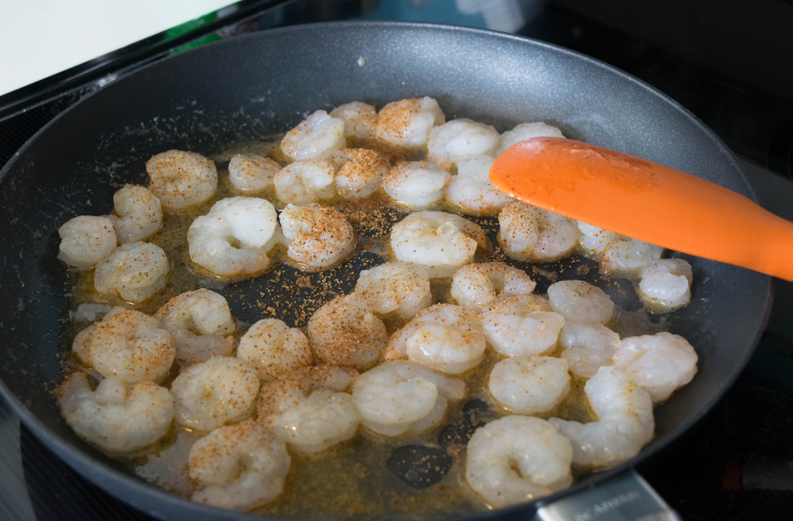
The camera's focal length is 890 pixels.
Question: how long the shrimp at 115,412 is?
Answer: ~4.3 cm

